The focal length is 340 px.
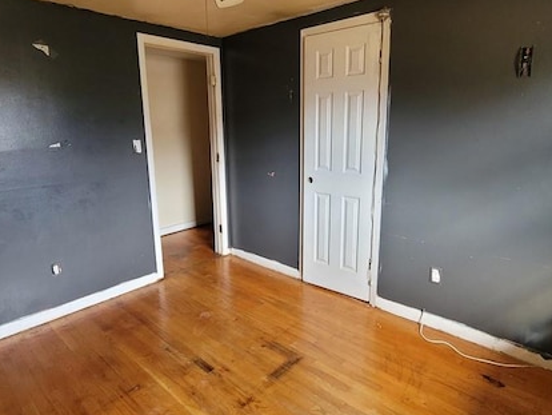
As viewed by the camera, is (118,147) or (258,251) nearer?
(118,147)

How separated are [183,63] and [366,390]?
13.8 feet

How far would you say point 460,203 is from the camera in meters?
2.18

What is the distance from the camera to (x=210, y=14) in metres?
2.57

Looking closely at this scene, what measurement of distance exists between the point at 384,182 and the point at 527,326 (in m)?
1.18

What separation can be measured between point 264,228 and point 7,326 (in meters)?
2.14

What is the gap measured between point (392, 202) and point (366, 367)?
3.63ft

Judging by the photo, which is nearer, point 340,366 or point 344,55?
point 340,366

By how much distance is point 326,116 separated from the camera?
268cm

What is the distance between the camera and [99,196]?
8.79ft

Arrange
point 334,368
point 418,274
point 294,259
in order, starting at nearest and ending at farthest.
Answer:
point 334,368
point 418,274
point 294,259

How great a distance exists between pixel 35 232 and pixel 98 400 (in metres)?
1.29

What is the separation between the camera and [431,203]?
230cm

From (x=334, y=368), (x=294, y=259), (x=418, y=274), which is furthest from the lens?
(x=294, y=259)

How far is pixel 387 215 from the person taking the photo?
2.51 meters

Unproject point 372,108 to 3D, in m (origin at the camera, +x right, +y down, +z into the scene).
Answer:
(0.69, -0.72, 2.43)

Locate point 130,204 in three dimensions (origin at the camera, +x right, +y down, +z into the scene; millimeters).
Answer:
(-1257, -31, 2872)

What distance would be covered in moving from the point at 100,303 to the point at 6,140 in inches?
55.3

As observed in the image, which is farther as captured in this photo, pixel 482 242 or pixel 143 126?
pixel 143 126

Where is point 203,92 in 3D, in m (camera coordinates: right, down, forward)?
(-1.04, -1.64, 4.71)

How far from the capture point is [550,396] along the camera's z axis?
1.83 m

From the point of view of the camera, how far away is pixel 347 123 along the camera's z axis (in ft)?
8.45

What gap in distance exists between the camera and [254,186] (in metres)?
3.41
